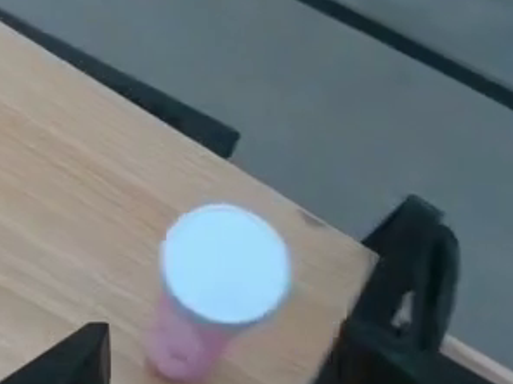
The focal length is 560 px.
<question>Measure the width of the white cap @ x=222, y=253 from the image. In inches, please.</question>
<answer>1.0 inches</answer>
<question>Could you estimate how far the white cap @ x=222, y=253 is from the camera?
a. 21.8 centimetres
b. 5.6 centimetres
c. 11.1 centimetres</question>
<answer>c</answer>
